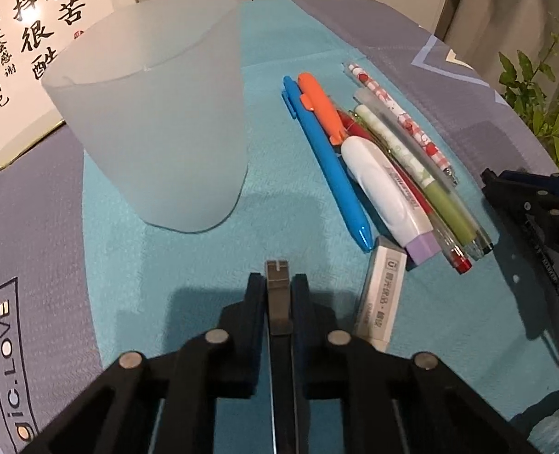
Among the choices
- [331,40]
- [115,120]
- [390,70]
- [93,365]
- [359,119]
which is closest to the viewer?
[115,120]

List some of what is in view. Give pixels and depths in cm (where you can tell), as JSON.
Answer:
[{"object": "metal clip", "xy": [278, 280], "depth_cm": 12.1}, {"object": "cup", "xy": [160, 119], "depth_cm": 7.3}, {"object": "eraser", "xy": [381, 298], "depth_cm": 11.7}, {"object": "framed sign", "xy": [18, 46]}]

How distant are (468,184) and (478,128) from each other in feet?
0.243

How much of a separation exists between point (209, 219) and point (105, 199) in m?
0.074

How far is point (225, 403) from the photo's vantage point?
0.104m

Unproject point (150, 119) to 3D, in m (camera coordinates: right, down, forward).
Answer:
(-0.037, -0.031, 0.071)

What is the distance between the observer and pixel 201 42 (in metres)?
0.063

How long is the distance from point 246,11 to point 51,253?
32.8cm

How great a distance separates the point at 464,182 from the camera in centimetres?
16.0

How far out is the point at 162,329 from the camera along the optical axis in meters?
0.118

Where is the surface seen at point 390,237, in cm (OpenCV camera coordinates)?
(5.7, 0.6, 13.8)

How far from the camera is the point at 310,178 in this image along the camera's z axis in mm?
157

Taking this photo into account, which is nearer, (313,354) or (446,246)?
(313,354)

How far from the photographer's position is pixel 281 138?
17.0 centimetres

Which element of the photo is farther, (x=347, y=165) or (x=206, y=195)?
(x=347, y=165)

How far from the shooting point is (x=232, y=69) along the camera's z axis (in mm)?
86

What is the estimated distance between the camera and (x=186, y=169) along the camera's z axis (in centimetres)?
9.8

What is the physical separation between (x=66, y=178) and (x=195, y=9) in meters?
0.144
